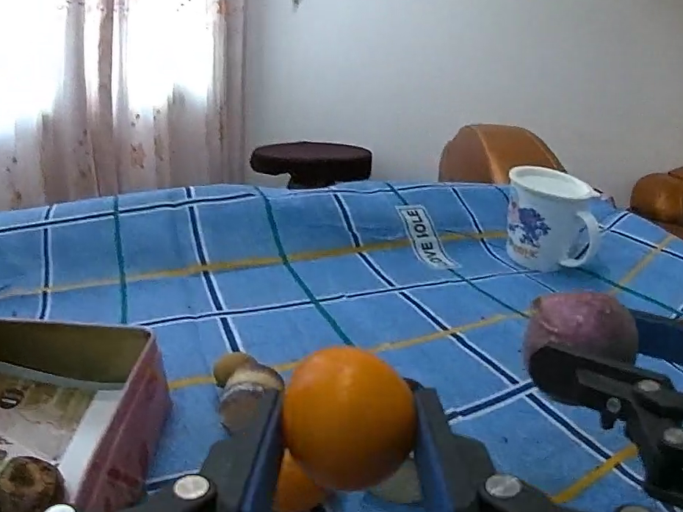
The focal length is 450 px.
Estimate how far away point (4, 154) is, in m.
0.920
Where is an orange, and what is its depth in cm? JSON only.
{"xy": [350, 417], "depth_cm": 9.9}
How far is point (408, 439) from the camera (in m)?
0.106
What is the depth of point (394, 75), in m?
2.325
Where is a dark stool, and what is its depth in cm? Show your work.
Pixel: (313, 162)
Edge pixels: (250, 165), (371, 165)
Size in the image = 371 − 250 = 121 px
Actual size ≈ 58.0 cm
Distance = focal length × actual size / size in the image = 450 × 58.0 / 121 = 215.7 cm
